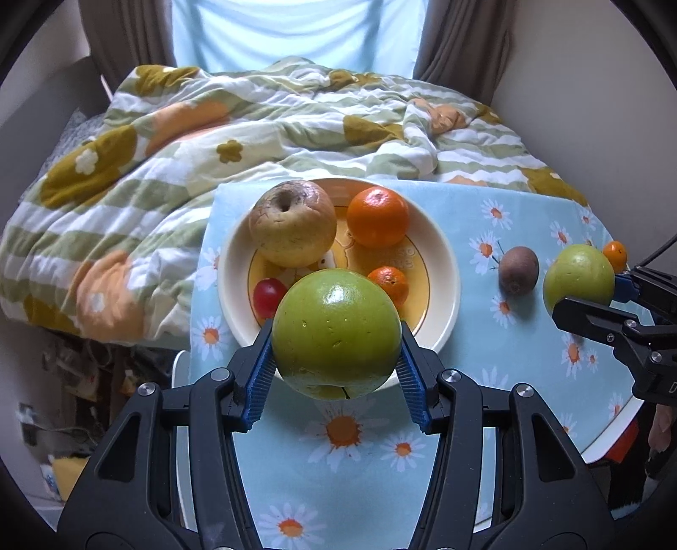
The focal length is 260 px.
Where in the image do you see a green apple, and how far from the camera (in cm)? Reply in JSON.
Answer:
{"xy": [337, 329], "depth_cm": 7.9}

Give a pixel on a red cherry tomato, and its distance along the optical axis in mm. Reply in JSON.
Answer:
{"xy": [269, 293], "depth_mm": 189}

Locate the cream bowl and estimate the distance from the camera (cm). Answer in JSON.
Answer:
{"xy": [444, 262], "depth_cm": 21.9}

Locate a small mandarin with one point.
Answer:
[389,284]

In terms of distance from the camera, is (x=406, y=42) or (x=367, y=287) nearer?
(x=367, y=287)

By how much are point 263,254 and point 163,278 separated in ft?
1.070

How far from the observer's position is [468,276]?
24.8 centimetres

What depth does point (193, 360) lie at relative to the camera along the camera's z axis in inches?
6.99

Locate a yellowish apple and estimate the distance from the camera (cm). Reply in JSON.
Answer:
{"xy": [291, 228], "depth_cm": 18.0}

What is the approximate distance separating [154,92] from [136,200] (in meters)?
0.465

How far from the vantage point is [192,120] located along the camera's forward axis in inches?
22.46

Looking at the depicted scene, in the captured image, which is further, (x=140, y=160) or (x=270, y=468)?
(x=140, y=160)

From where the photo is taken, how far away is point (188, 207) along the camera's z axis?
50.0cm

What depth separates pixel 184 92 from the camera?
1.887 feet

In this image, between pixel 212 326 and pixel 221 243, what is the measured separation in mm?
86

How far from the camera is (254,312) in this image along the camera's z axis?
202mm

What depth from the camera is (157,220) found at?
1.569ft

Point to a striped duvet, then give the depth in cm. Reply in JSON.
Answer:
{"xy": [274, 127], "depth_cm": 59.0}

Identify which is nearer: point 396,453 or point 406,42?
point 396,453

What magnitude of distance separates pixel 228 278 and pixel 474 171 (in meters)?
0.690

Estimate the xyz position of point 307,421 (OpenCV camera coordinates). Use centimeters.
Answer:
(-2.2, 12.2, 16.8)

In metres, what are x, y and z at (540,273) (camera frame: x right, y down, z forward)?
(0.260, 0.018, 0.259)

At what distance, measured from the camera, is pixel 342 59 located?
1.100m
